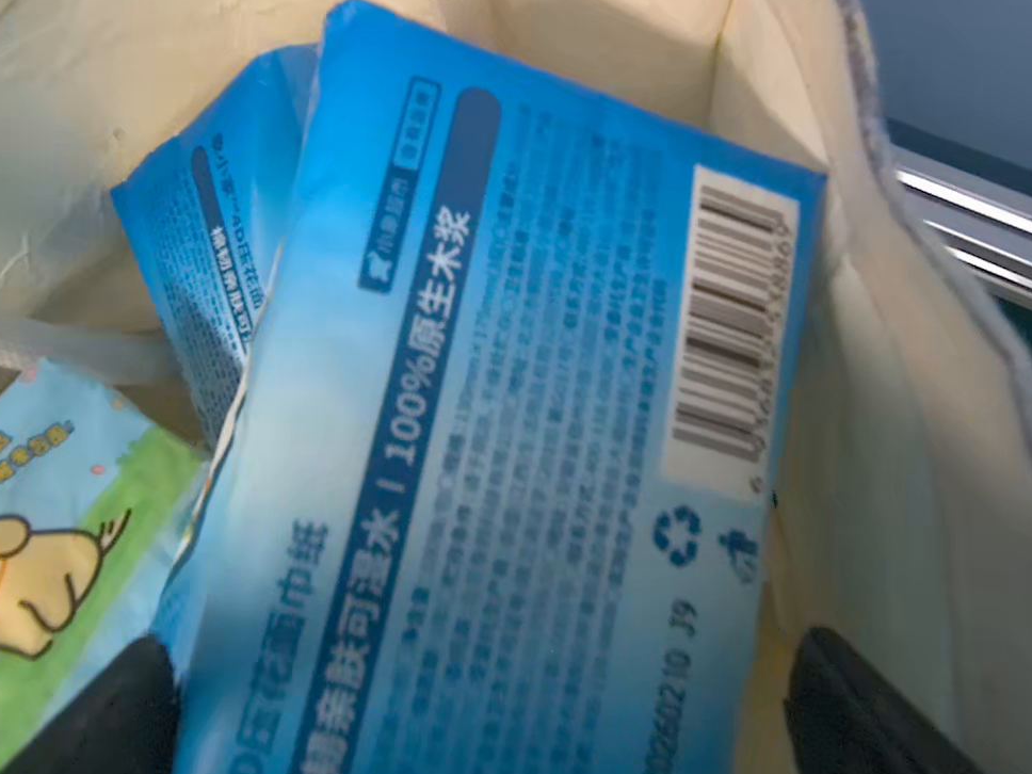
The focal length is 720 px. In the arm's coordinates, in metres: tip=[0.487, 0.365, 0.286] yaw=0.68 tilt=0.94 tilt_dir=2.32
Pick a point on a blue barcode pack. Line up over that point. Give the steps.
Blue barcode pack: pixel (492, 448)
Where the gripper would land: (462, 702)
Error right in the picture ≈ 0.006 m
Error up in the picture ≈ 0.028 m
Picture right, in the arm's axes = (cos(yaw), sin(yaw)) = (cos(0.68), sin(0.68)) = (0.778, 0.629)
Picture up, in the arm's axes = (-sin(yaw), cos(yaw)) = (-0.629, 0.778)
Move = error right × picture right + error up × picture up = 0.006 × (0.778, 0.629) + 0.028 × (-0.629, 0.778) = (-0.013, 0.026) m
Target = tip + move = (0.487, 0.365) + (-0.013, 0.026) = (0.474, 0.391) m
Distance to move = √((-0.013)² + 0.026²) = 0.029 m
Lined up before moving (within 0.02 m)? 0.029 ≥ 0.02, so no
